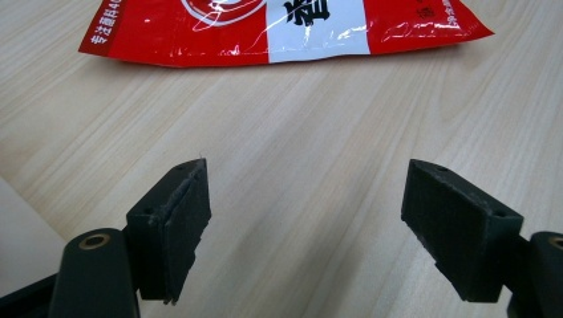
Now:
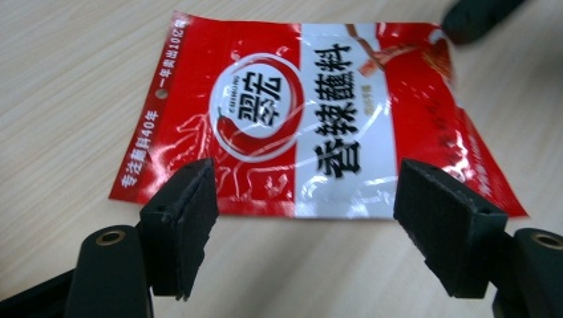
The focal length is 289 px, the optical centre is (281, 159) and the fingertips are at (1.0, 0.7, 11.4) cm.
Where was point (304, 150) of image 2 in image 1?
[274, 7]
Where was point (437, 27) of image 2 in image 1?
out of view
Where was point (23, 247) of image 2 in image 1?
out of view
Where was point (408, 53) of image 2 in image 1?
out of view
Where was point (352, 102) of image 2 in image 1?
out of view
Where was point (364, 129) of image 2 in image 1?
out of view
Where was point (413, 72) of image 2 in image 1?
out of view
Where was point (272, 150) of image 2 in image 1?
[242, 12]
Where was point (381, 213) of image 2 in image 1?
[354, 52]
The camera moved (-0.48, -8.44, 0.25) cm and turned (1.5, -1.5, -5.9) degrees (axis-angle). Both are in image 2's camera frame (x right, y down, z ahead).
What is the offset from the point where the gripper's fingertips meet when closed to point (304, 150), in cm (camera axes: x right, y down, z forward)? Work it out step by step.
Same point in image 1: (274, 7)
Lens distortion: small
Without the rotation = (274, 7) rotated by (-1.5, 1.5, 5.9) degrees = (297, 17)
Disparity in y = 17 - 150 = -133 px
Pixels from centre = 17 - 159 = -142 px
Depth = (focal length × move down - pixels from centre × move ahead) / disparity = (289 × (-8.44) - (-142) × 0.25) / (-133) = (-2439.16 - (-35.5)) / (-133) = -2403.66 / (-133) = 18.1 cm
Right of the camera = (x - centre x) × depth / focal length = (304 - 281) × 18.1 / 289 = 1.4 cm
Down from the camera = (y - centre y) × depth / focal length = (150 - 159) × 18.1 / 289 = -0.6 cm
Offset = (right, down, depth) - fingertips = (1.4, -0.6, 18.1) - (1.0, 0.7, 11.4) = (0.4, -1.3, 6.7) cm
Between the fingers? no
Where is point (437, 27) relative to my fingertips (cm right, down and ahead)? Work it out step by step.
Same point in image 1: out of view, so can't triangulate
Depth ≈ 22.3 cm
Right of the camera = (x - centre x) × depth / focal length = (437 - 281) × 22.3 / 289 = 12.0 cm
Down from the camera = (y - centre y) × depth / focal length = (27 - 159) × 22.3 / 289 = -10.2 cm
Offset = (right, down, depth) - fingertips = (12.0, -10.2, 22.3) - (1.0, 0.7, 11.4) = (11.0, -10.9, 10.9) cm
Between the fingers? no
